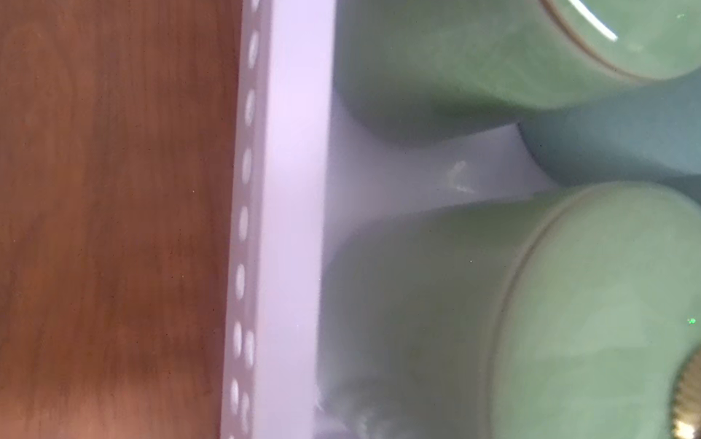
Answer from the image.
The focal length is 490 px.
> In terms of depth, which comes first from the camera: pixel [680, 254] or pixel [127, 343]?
pixel [680, 254]
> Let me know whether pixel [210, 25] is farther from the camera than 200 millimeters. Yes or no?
no
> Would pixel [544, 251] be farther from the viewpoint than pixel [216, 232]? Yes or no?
no
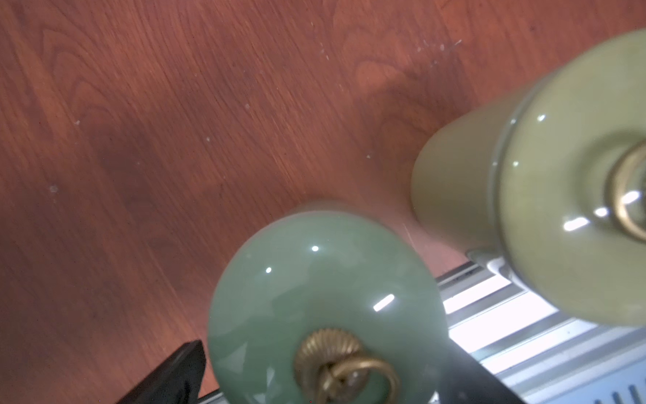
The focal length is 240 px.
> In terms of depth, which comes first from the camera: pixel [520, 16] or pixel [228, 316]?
pixel [228, 316]
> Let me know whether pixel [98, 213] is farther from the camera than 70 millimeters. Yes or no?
yes
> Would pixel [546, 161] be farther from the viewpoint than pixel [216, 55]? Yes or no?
no
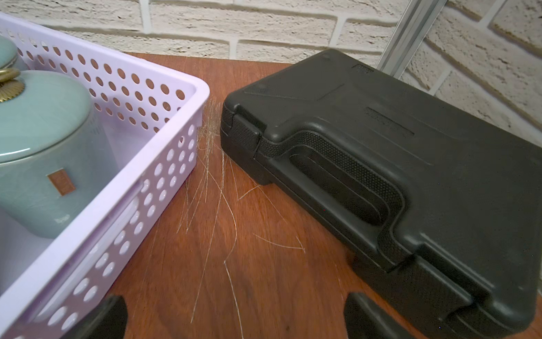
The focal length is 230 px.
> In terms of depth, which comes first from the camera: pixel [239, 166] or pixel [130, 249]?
pixel [130, 249]
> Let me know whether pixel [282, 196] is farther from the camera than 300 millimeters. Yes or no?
no
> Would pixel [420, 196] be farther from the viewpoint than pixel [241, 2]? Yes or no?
no
